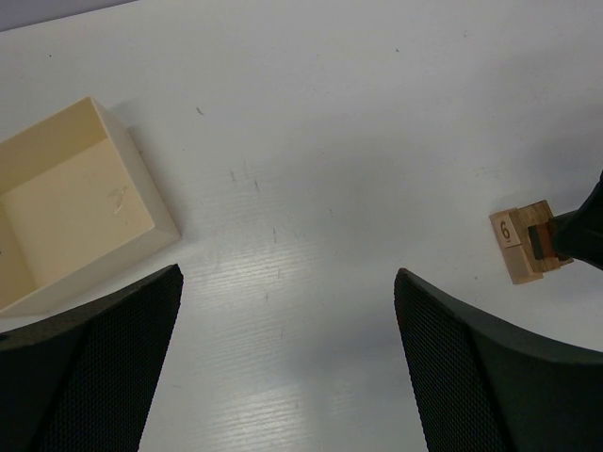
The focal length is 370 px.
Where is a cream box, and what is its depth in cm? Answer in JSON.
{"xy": [66, 201], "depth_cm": 40.3}
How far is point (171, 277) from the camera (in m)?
0.137
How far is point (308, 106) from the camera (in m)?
0.415
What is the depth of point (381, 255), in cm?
38.4
